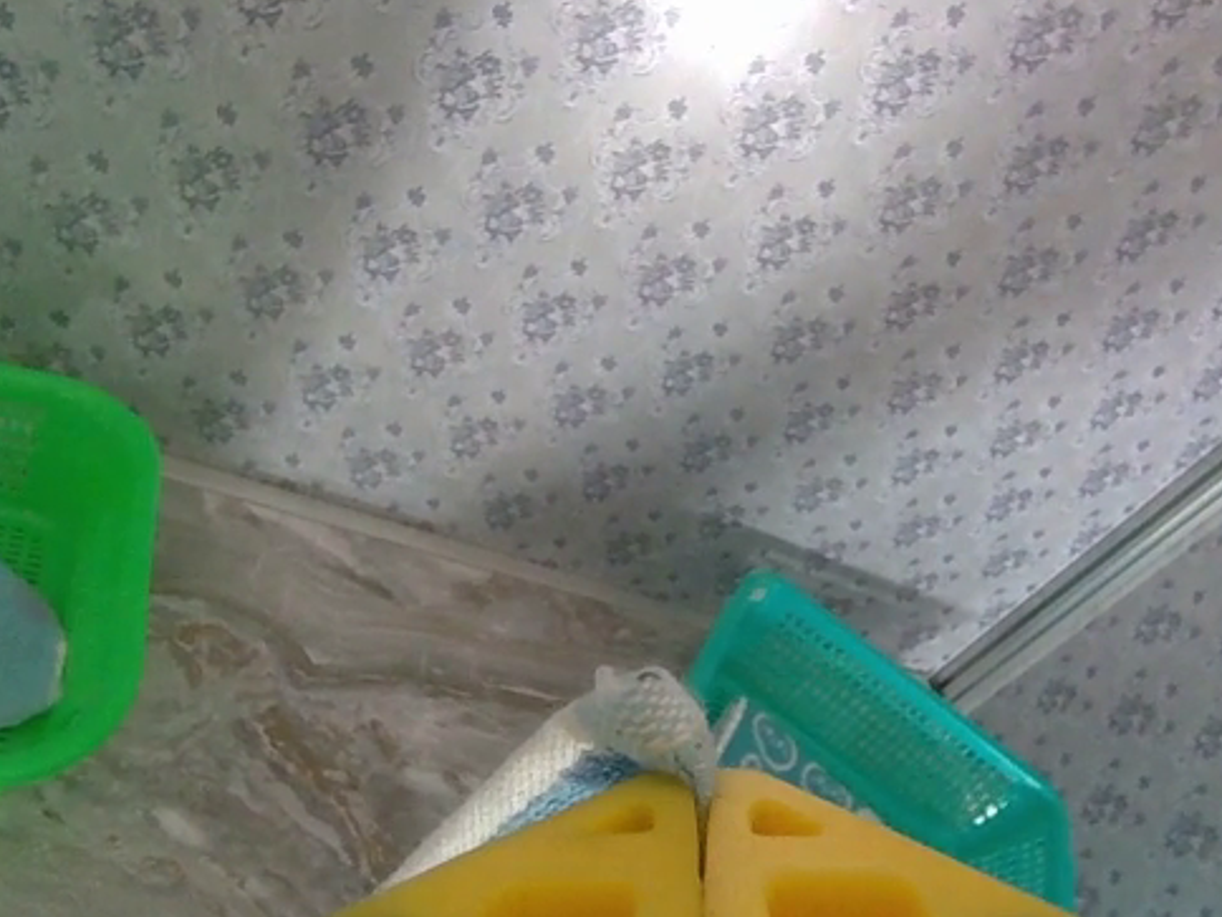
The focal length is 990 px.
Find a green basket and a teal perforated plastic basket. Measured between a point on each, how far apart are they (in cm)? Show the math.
Green basket: pixel (36, 463), depth ≈ 61.8 cm
Teal perforated plastic basket: pixel (811, 708), depth ≈ 87.2 cm
Difference across the image ≈ 56.3 cm
Depth difference = 87.2 - 61.8 = 25.4 cm
Straight-line distance = √(difference across the image² + depth difference²) = √(56.3² + 25.4²) = 61.8 cm
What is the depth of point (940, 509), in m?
0.897
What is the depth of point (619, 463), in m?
0.813
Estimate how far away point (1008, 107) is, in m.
0.631
